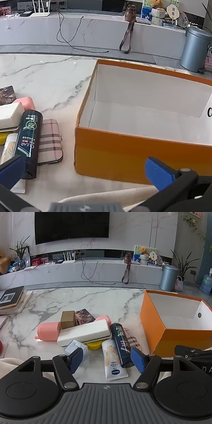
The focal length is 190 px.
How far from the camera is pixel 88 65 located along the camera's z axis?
24.99 inches

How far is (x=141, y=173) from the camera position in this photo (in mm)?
285

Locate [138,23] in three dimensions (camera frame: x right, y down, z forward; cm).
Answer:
(32.3, -78.5, 167.0)

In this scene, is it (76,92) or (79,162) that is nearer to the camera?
(79,162)

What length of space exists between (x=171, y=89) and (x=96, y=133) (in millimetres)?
265

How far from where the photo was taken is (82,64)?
635mm

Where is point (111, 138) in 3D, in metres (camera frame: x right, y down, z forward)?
(0.007, 0.042, 0.241)

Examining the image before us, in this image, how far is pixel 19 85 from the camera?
50.5cm

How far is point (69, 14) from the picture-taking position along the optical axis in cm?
171.1

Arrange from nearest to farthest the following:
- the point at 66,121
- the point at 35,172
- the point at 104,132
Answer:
the point at 104,132 < the point at 35,172 < the point at 66,121

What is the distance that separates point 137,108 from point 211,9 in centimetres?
201.4

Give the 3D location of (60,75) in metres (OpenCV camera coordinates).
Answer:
(-0.140, -0.094, 0.562)

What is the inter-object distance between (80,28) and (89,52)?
0.255m

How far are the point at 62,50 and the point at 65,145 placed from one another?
1.532 metres

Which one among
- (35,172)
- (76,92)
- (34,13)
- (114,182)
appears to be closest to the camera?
(35,172)

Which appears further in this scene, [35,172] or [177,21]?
[177,21]

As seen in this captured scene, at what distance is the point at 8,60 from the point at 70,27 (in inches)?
47.99

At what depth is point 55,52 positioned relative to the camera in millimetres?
1673

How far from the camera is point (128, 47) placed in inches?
71.37

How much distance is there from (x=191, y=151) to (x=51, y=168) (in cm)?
23.4

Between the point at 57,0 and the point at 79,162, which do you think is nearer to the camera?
the point at 79,162

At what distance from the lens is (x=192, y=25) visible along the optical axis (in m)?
1.757

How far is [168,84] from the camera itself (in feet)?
1.381
